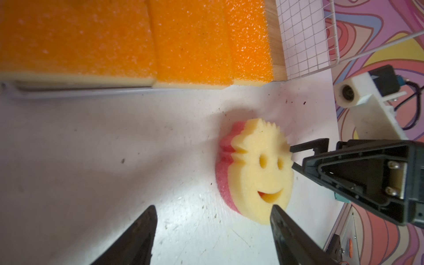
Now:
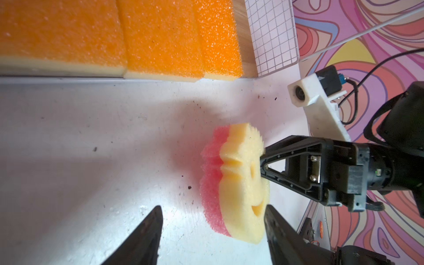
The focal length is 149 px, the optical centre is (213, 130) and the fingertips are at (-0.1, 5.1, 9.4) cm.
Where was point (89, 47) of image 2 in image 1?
[121, 60]
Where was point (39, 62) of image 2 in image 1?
[74, 77]
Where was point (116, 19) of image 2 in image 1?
[148, 28]
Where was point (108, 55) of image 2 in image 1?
[138, 67]
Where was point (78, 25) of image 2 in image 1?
[111, 37]
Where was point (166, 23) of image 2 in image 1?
[196, 28]
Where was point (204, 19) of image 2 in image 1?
[235, 21]
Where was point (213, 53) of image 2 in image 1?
[243, 58]
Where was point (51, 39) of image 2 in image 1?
[85, 54]
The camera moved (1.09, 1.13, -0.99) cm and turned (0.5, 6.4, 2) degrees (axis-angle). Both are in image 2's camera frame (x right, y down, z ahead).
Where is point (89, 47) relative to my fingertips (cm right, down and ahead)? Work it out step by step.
In image 1: (121, 60)
Lens distortion: small, but non-square pixels can throw off triangulation
Depth ≈ 8.8 cm
Right of the camera ≈ -7.4 cm
Down from the camera ≈ -4.6 cm
Offset = (right, down, depth) − fingertips = (-7.4, -4.6, 8.8) − (-0.1, 5.1, 9.4) = (-7.3, -9.7, -0.6) cm
Is that point where the fingertips would close? no
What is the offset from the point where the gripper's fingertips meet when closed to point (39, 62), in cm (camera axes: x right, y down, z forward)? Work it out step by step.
In image 1: (74, 77)
Lens distortion: small
Corrected for the turn = (74, 77) rotated by (-0.5, -6.4, -2) degrees = (38, 78)
Parallax in y = 78 − 62 = 16 px
Pixels from centre = 78 − 130 = -52 px
Depth = (focal length × move down − pixels from centre × move ahead) / parallax = (149 × 1.13 − (-52) × (-0.99)) / 16 = (168.37 − 51.48) / 16 = 116.89 / 16 = 7.3 cm
Right of the camera ≈ -8.6 cm
Down from the camera ≈ -3.1 cm
Offset = (right, down, depth) − fingertips = (-8.6, -3.1, 7.3) − (-0.1, 5.1, 9.4) = (-8.5, -8.2, -2.1) cm
Is that point where the fingertips would close? no
